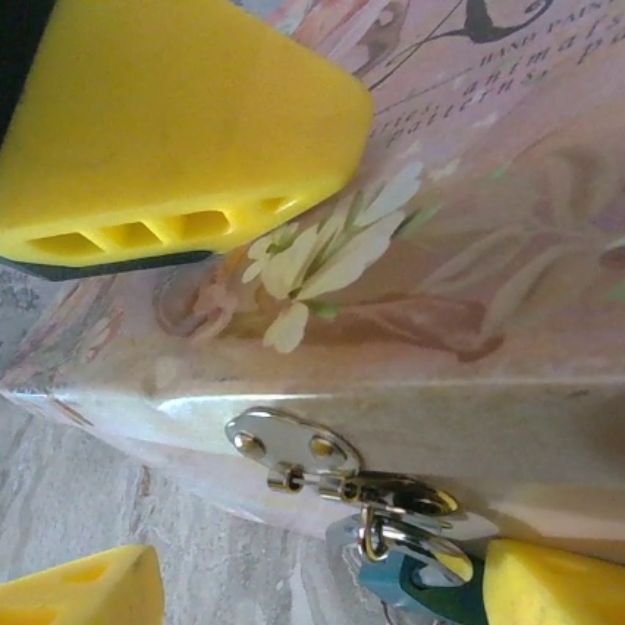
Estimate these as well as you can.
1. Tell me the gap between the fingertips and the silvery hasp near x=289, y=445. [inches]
1.1
